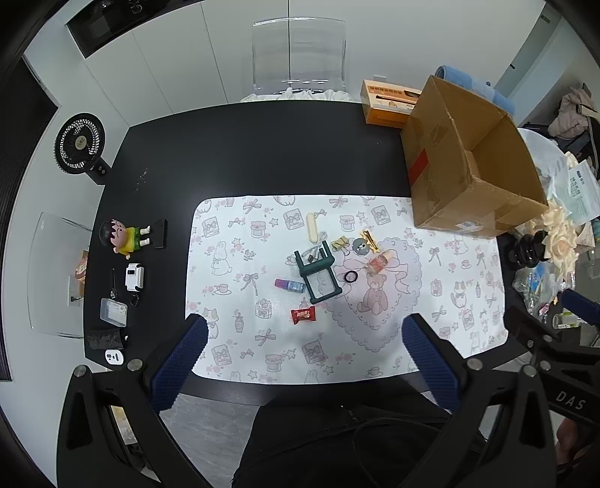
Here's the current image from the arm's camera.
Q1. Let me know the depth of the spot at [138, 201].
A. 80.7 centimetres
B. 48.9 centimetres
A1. B.

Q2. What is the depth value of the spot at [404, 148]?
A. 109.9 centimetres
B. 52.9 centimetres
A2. B.

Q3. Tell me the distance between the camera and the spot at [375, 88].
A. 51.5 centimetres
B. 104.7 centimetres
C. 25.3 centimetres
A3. A.

